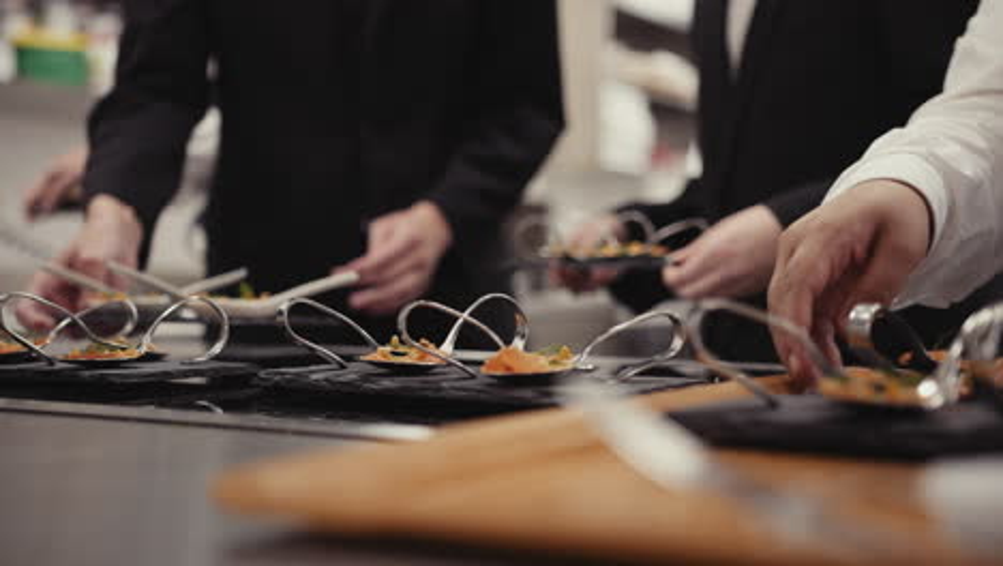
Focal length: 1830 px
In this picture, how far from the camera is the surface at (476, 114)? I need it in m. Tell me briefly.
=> Somewhere near 2.3 metres.
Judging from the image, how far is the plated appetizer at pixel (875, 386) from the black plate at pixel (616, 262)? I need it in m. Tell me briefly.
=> Best guess: 0.8 metres.
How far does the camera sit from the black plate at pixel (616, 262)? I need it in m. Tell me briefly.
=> Looks like 2.0 metres.
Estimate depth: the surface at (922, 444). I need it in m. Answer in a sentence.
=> It's roughly 1.1 metres from the lens.
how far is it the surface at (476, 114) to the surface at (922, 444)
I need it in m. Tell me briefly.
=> 1.2 metres or so.
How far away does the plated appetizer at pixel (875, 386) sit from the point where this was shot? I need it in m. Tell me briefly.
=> Somewhere near 1.2 metres.
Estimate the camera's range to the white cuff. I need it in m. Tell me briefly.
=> Close to 1.4 metres.
